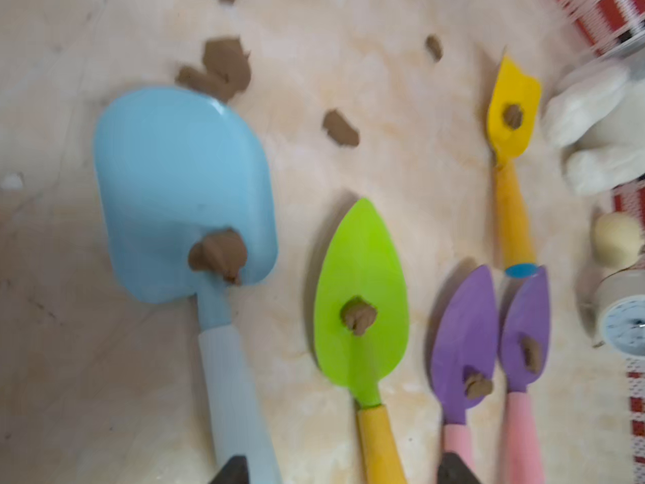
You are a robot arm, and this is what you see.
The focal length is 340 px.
Input: Would the purple hand trowel at (467, 337) be cut away before the middle if you cropped the photo bit by bit from its right side?
Output: Yes
Input: If the green trowel at (361, 295) were nudged slightly to the right from the camera's view, would the green trowel at (361, 295) and the purple hand trowel at (467, 337) end up further apart or closer together?
Output: Closer together
